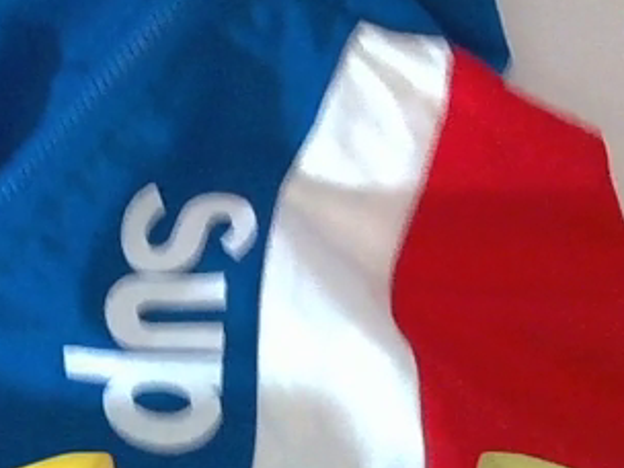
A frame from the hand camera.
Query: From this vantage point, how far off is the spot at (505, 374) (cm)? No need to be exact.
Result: 26
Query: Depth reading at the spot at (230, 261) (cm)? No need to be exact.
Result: 27
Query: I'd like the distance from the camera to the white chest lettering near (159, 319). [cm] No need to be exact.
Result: 26
